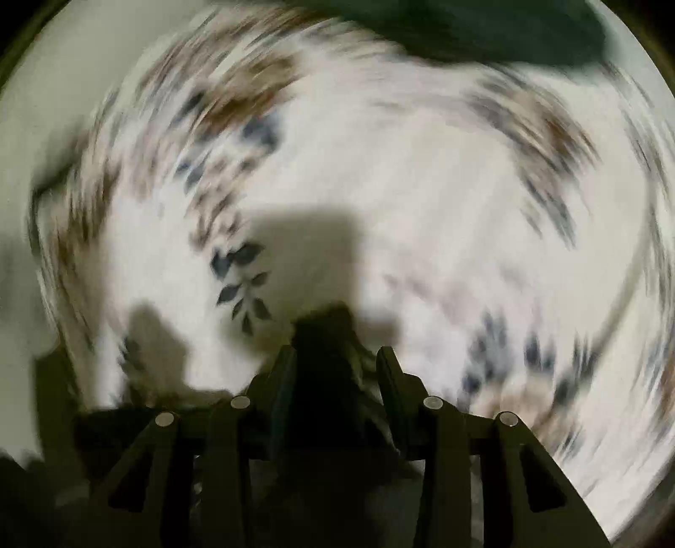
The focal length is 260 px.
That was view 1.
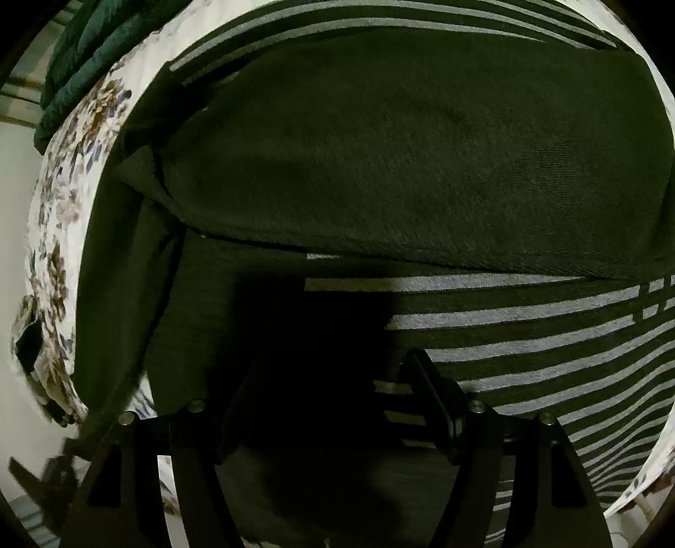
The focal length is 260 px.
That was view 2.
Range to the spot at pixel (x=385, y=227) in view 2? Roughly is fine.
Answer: 100 mm
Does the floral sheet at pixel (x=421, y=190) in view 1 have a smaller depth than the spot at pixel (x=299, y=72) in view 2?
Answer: No
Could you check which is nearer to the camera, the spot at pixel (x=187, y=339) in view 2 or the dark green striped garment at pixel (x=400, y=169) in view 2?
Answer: The dark green striped garment at pixel (x=400, y=169) in view 2
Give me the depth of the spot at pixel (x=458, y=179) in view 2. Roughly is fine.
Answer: 93 mm
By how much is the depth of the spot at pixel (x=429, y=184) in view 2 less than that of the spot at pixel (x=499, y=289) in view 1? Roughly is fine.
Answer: 54 mm
